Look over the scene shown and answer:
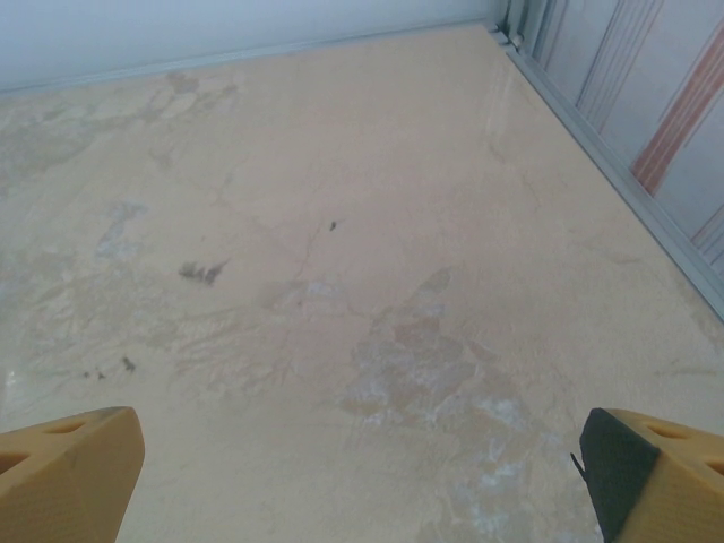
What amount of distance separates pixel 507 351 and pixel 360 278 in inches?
4.12

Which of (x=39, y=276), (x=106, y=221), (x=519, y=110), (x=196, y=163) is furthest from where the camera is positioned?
(x=519, y=110)

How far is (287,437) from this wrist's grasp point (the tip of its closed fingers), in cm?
16.6

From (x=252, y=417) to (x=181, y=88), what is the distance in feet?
1.137

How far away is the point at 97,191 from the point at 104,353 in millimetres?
154

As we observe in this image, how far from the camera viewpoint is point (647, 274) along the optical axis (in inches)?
11.73

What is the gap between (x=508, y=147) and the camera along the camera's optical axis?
37.6 cm

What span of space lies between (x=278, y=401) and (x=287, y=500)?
0.053 m

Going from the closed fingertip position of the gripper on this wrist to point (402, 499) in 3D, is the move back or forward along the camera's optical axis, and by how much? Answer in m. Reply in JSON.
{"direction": "forward", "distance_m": 0.130}

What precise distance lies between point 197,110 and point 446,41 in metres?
0.273

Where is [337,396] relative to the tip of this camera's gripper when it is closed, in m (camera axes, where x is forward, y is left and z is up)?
(0.162, 0.013, -0.040)

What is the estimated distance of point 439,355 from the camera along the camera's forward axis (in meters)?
0.269

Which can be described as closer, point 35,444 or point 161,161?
point 35,444

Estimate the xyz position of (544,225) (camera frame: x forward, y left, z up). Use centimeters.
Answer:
(32.5, -13.6, 3.2)

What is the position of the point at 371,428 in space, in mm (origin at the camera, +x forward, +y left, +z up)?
(245, -7, -88)

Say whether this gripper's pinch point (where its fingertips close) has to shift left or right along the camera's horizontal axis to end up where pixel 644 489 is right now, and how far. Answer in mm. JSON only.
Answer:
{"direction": "right", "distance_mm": 48}

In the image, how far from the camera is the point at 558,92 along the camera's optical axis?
0.460 m

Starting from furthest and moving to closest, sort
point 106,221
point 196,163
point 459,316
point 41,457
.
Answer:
point 196,163 → point 106,221 → point 459,316 → point 41,457

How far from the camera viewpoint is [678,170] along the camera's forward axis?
366 mm

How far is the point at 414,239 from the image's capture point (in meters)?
0.322

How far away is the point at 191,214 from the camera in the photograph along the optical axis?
343mm

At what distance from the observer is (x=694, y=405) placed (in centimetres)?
24.6

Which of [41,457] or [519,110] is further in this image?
[519,110]

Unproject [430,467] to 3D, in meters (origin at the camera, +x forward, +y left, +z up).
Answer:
(0.232, -0.037, -0.104)

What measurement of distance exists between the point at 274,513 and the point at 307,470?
2.5 centimetres

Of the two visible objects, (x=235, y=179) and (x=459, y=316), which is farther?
(x=235, y=179)

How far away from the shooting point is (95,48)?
0.516m
